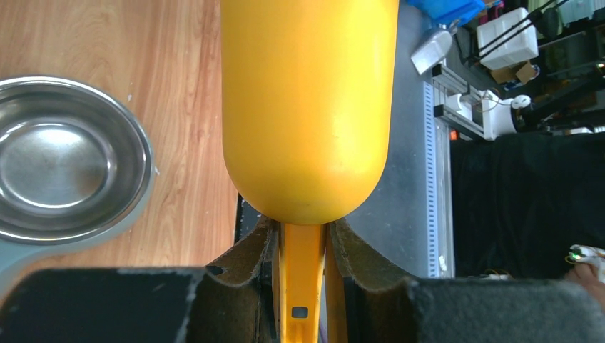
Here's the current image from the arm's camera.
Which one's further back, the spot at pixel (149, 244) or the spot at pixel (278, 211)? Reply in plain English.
The farther one is the spot at pixel (149, 244).

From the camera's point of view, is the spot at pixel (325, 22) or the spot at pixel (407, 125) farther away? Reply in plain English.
Probably the spot at pixel (407, 125).

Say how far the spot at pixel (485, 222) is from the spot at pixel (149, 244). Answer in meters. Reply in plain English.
0.77 m or so.

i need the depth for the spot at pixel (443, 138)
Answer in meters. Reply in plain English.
0.80 m, roughly.

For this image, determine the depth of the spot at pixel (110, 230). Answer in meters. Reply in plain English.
0.26 m from the camera.

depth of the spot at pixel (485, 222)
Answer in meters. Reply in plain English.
Close to 0.78 m.

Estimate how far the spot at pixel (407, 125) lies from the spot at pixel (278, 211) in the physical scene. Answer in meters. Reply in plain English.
0.65 m

